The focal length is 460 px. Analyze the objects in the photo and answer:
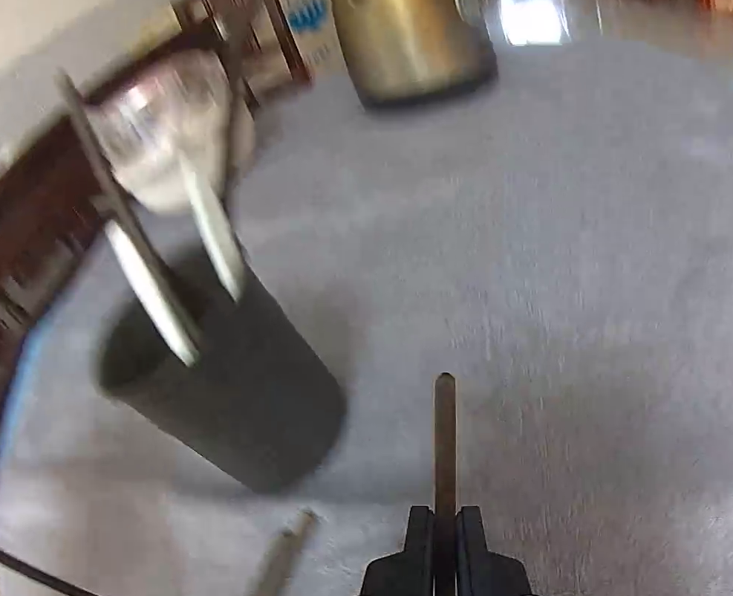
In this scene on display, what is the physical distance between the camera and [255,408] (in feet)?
0.613

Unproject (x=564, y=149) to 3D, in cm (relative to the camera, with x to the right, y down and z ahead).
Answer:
(14.2, -11.8, 30.9)

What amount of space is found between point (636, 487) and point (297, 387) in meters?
0.151

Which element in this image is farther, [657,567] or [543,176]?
[543,176]

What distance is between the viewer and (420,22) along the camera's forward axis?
376 millimetres

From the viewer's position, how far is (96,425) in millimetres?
286

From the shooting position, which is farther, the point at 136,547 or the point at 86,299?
the point at 86,299

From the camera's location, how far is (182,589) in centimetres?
18.8

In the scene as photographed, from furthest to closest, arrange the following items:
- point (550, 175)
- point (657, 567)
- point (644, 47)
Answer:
point (644, 47) → point (550, 175) → point (657, 567)

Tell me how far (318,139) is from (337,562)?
1.315 feet

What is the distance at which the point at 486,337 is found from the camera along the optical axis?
0.727ft

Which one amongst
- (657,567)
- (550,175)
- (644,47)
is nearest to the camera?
(657,567)

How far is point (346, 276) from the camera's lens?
0.958 ft

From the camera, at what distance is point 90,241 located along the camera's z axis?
585mm

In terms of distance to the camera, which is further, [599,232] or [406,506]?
[599,232]

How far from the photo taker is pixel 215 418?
18.0 centimetres

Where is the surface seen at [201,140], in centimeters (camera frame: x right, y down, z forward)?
(-17.6, -17.2, 44.4)

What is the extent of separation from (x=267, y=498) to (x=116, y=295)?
11.09 inches

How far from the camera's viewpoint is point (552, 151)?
311 millimetres

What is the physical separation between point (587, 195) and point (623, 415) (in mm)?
158

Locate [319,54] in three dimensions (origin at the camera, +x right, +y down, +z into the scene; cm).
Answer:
(-25.4, -114.2, 190.8)

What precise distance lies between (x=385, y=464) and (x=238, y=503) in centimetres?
8.4

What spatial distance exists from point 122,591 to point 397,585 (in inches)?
8.66
